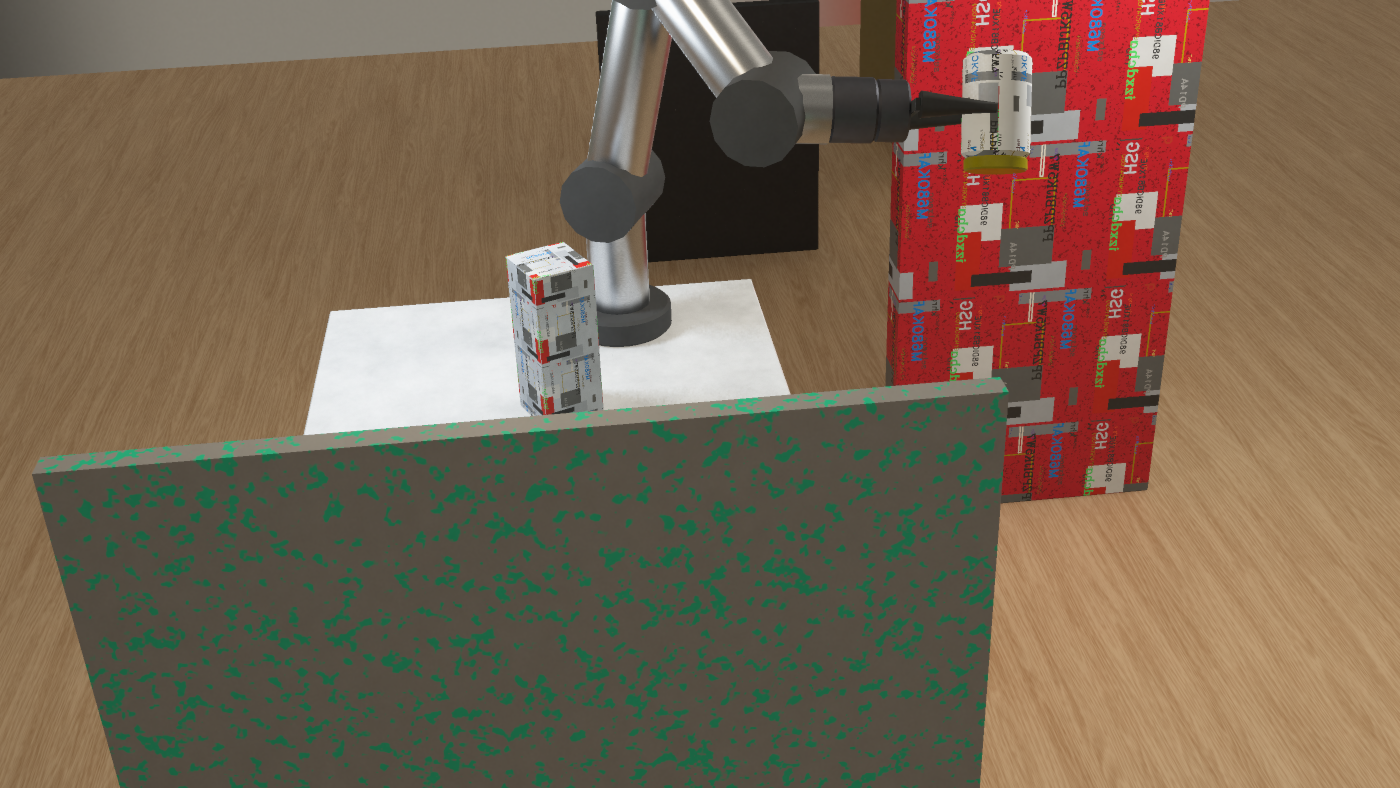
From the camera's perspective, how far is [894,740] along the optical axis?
3.689 ft

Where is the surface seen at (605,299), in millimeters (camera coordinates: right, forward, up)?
(-122, 2019, 122)

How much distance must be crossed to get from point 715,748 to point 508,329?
3.475 feet

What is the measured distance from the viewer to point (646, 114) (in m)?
1.895

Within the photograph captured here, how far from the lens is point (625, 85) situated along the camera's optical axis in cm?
186.7

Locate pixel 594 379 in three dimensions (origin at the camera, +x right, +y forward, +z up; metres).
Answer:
(-0.124, 1.835, 0.017)

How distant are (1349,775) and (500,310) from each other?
58.62 inches

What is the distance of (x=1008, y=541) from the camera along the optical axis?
9.834 ft

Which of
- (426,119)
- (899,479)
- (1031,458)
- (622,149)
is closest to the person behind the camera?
(899,479)

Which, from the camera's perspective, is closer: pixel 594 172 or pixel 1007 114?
pixel 1007 114

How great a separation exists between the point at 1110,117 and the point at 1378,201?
6.747ft

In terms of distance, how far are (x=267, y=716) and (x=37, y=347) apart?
3.142m

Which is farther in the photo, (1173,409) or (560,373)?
(1173,409)

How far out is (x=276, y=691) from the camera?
1.041 meters

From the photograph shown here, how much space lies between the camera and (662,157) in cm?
405.7

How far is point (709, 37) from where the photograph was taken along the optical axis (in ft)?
5.755

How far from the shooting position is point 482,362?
1.995m
